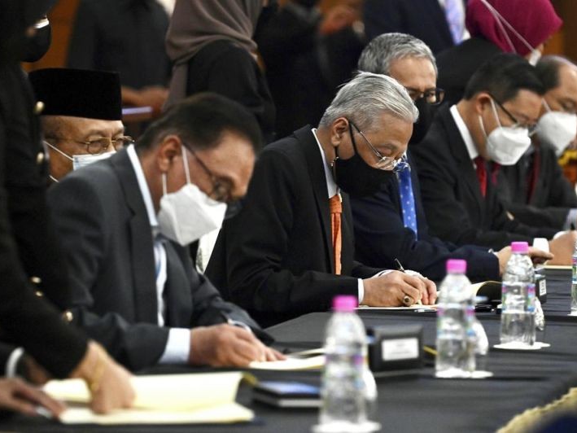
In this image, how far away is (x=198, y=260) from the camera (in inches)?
366

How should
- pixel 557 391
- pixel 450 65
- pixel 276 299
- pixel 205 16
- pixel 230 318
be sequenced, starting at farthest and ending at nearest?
pixel 450 65, pixel 205 16, pixel 276 299, pixel 230 318, pixel 557 391

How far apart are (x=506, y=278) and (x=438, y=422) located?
2251 millimetres

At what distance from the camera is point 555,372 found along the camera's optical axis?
237 inches

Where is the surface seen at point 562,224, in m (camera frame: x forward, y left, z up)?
(13.92, -1.45, -0.04)

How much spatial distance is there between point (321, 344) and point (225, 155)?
61 cm

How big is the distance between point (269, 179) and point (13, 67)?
10.8 ft

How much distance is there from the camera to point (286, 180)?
27.9 feet

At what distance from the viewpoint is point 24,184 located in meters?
5.22

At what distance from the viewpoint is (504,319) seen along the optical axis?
270 inches

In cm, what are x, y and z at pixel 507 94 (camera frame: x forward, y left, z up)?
(1217, -101, 57)

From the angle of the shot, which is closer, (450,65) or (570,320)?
(570,320)

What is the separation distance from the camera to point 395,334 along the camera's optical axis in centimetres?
575

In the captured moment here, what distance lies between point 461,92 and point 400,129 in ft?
15.6

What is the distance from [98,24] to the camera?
14.2 meters

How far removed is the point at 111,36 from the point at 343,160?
5770 millimetres

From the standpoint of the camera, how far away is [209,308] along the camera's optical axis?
23.1 feet

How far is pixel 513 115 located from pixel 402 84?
4.35ft

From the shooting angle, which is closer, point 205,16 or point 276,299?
point 276,299

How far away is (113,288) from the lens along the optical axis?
639 cm

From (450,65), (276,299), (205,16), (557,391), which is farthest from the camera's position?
(450,65)

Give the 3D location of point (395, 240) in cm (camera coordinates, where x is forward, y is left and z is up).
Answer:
(1002, -41, -9)

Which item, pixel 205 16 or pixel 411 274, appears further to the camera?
pixel 205 16
